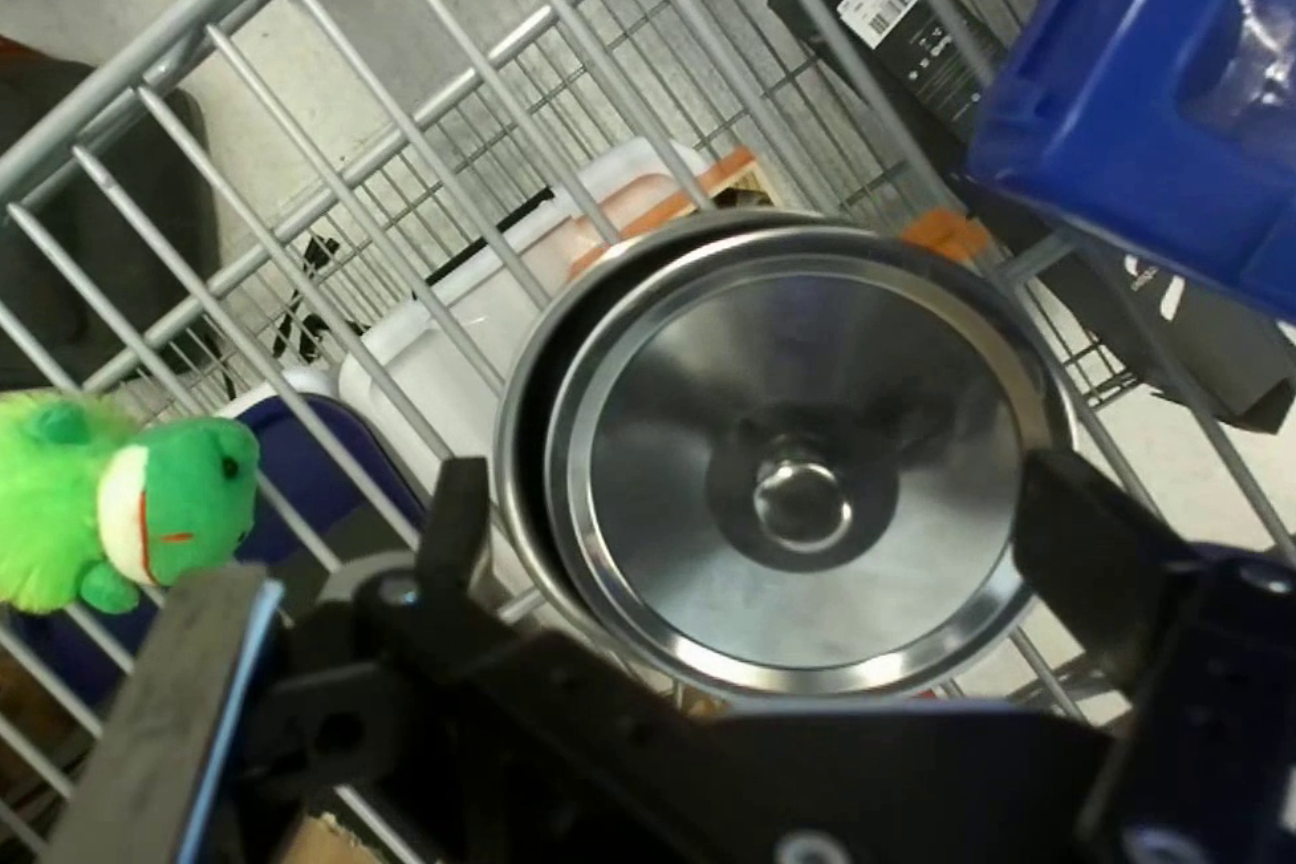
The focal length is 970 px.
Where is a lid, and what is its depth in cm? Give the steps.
Pixel: (690, 401)
Edge pixels: (699, 684), (864, 232)
Apparent size = √((864 - 699)² + (684 - 232)²) = 481 px
Real size ≈ 9.8 cm
Distance from the camera = focal length × real size / apparent size = 970 × 9.8 / 481 = 19.8 cm
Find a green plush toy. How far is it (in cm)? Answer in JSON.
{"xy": [53, 504], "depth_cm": 20.4}
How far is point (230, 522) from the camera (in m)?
0.213
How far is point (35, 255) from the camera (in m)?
0.795
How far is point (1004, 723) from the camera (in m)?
0.095
